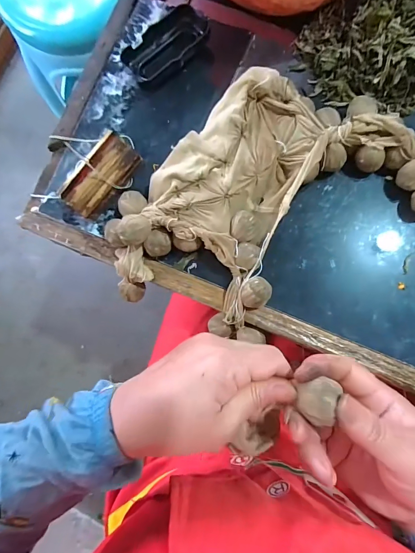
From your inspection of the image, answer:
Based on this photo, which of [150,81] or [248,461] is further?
[150,81]

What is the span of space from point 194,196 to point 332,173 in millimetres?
165

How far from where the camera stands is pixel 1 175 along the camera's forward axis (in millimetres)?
1147

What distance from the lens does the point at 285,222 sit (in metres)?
0.366

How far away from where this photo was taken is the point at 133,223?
1.088 feet

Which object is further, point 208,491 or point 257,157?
point 257,157

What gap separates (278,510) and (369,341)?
0.203m

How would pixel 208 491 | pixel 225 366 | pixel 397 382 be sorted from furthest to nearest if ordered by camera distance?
pixel 397 382
pixel 208 491
pixel 225 366

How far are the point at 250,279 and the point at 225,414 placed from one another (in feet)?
0.547

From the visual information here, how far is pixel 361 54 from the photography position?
354mm

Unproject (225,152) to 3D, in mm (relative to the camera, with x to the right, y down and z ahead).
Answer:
(20, -136, 350)

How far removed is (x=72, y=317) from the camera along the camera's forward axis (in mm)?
1037

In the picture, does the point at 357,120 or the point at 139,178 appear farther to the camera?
the point at 139,178

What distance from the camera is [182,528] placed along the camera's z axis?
200mm

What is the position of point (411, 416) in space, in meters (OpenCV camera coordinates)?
(0.140, 0.096, 0.205)

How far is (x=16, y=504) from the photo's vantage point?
7.67 inches

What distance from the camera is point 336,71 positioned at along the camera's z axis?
371 mm

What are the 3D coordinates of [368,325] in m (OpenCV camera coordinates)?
(0.183, 0.056, 0.345)

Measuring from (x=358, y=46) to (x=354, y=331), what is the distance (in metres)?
0.323

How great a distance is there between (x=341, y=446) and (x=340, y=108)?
1.220 ft

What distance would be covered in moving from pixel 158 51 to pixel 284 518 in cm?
49.6

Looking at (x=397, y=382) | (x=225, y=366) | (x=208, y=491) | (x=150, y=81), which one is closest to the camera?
(x=225, y=366)

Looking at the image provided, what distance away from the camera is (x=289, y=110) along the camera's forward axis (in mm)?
346
